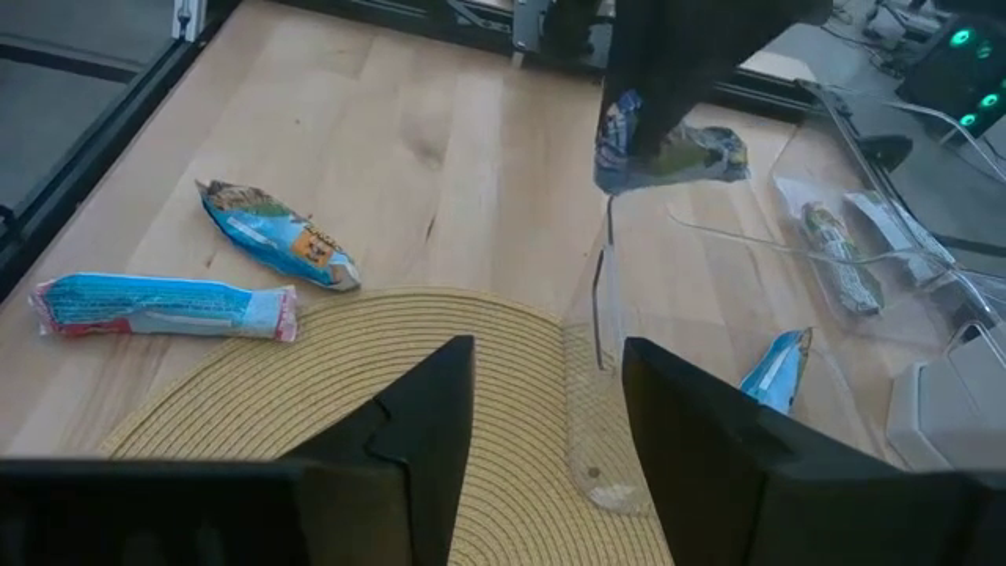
- Jaw opening for the snack wrapper at [85, 304]?
A: 1 cm
B: 3 cm
C: 7 cm
- B: 3 cm
- Quick one: depth of the snack wrapper at [85, 304]?
A: 41 cm
B: 27 cm
- B: 27 cm
